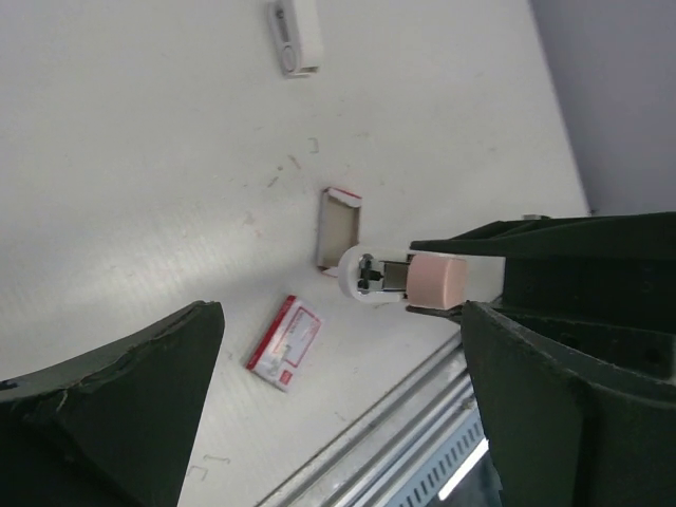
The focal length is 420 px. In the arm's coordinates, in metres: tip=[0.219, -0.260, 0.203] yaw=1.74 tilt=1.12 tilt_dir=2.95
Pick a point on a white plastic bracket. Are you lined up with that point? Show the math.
White plastic bracket: pixel (294, 20)
Going straight down, the gripper lands at: (193, 308)
Error right in the picture ≈ 0.058 m
Error up in the picture ≈ 0.231 m
Picture right, in the arm's axes = (cos(yaw), sin(yaw)) = (cos(1.74), sin(1.74)) = (-0.168, 0.986)
Picture up, in the arm's axes = (-sin(yaw), cos(yaw)) = (-0.986, -0.168)
Move = error right × picture right + error up × picture up = 0.058 × (-0.168, 0.986) + 0.231 × (-0.986, -0.168) = (-0.238, 0.018) m
Goal = tip + move = (0.219, -0.260) + (-0.238, 0.018) = (-0.019, -0.242) m
Distance to move = √((-0.238)² + 0.018²) = 0.239 m
Lined up (within 0.02 m)? 0.239 ≥ 0.02, so no
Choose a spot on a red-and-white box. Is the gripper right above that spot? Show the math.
Red-and-white box: pixel (276, 361)
Going straight down, the gripper lands at: (193, 308)
Error right in the picture ≈ 0.061 m
Error up in the picture ≈ -0.040 m
Picture right, in the arm's axes = (cos(yaw), sin(yaw)) = (cos(1.74), sin(1.74)) = (-0.168, 0.986)
Picture up, in the arm's axes = (-sin(yaw), cos(yaw)) = (-0.986, -0.168)
Move = error right × picture right + error up × picture up = 0.061 × (-0.168, 0.986) + (-0.040) × (-0.986, -0.168) = (0.029, 0.067) m
Goal = tip + move = (0.219, -0.260) + (0.029, 0.067) = (0.248, -0.193) m
Distance to move = √(0.029² + 0.067²) = 0.073 m
Lined up (within 0.02 m)? 0.073 ≥ 0.02, so no
